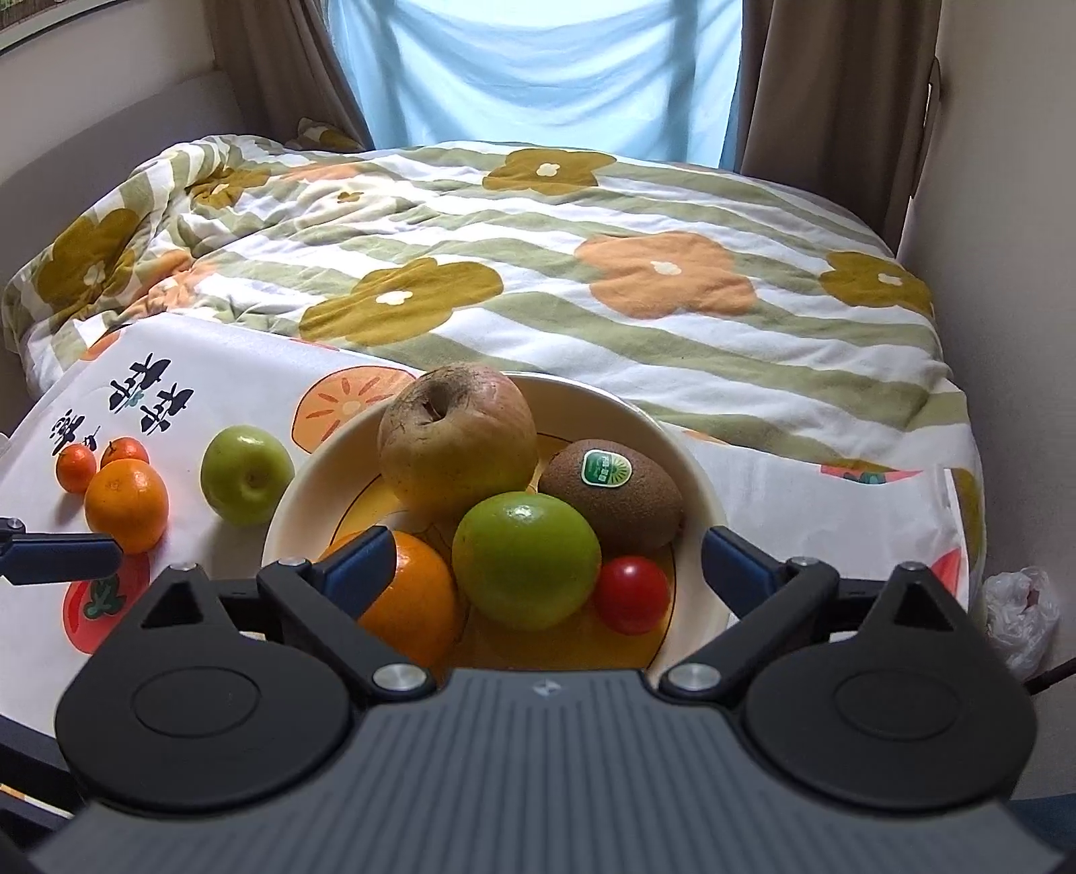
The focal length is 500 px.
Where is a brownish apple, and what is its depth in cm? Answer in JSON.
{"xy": [458, 438], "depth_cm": 19.5}
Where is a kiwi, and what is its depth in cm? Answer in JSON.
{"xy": [611, 490], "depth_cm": 20.5}
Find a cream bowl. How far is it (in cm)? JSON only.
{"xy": [699, 471], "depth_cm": 21.8}
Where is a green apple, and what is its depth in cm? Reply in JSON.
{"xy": [525, 557], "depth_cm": 16.9}
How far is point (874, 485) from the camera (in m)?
0.24
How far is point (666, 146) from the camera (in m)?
1.31
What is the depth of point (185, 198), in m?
0.93
